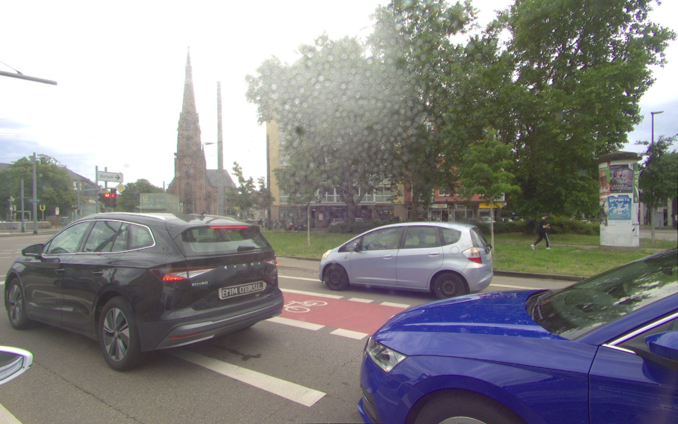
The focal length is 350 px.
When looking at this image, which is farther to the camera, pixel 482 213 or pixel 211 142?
pixel 482 213

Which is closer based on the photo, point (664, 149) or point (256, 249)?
point (256, 249)

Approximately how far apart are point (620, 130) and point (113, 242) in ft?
93.9

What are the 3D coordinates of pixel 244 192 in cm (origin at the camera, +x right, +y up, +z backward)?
(-779, 204, -2858)

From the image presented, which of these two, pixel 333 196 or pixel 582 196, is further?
pixel 333 196

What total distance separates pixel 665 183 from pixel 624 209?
7.75m

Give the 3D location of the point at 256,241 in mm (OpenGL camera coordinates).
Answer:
(-1039, -273, -4333)

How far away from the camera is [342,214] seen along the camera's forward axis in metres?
52.2

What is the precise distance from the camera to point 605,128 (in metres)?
18.7

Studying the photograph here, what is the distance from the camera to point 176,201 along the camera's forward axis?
40.5 m

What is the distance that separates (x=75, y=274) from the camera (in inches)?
159

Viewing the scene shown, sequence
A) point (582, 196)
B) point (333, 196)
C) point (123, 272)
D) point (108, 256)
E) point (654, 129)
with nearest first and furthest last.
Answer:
point (123, 272) → point (108, 256) → point (582, 196) → point (654, 129) → point (333, 196)

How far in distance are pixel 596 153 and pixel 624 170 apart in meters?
13.6

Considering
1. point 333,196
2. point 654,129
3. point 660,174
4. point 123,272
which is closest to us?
point 123,272

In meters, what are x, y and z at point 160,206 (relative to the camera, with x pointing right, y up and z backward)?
(-19.58, 1.28, -37.92)

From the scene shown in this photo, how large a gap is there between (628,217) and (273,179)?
4266cm

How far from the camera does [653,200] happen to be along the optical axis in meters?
19.4

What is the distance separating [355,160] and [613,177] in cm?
1592

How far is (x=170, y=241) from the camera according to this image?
3.57 metres

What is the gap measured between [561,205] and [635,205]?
9321 mm

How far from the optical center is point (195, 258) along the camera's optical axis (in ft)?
11.3

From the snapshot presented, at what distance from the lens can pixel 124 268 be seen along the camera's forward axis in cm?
360

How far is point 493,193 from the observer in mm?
13497
